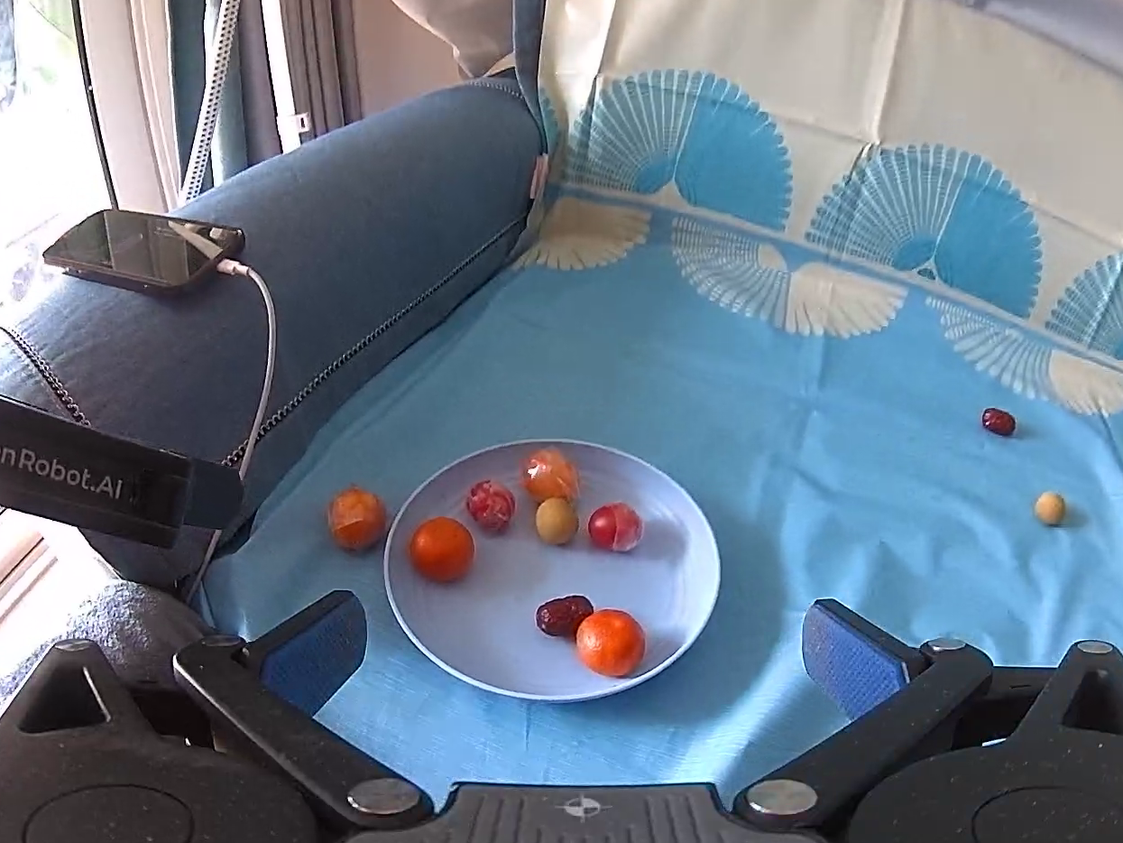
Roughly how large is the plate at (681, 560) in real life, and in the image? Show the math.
True size ~ 19.6 cm
Opposite edges: (387, 537), (715, 602)
Size in the image = sqrt((715 - 387)**2 + (602 - 537)**2) = 334 px
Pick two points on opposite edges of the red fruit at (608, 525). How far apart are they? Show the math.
True size ~ 3.4 cm
Opposite edges: (588, 521), (642, 532)
Size in the image = sqrt((642 - 588)**2 + (532 - 521)**2) = 55 px
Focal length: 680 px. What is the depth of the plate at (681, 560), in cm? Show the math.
Depth = focal length * true size / size in the image = 680 * 19.6 / 334 = 39.9 cm
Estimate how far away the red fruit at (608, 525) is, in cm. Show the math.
Depth = focal length * true size / size in the image = 680 * 3.4 / 55 = 42.0 cm
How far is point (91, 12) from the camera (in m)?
0.701
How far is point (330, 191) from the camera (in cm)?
49.1
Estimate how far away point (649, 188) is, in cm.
72.3
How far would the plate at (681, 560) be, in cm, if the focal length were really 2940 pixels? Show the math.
Depth = focal length * true size / size in the image = 2940 * 19.6 / 334 = 172.5 cm
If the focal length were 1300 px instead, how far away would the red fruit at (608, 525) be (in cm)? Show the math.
Depth = focal length * true size / size in the image = 1300 * 3.4 / 55 = 80.4 cm
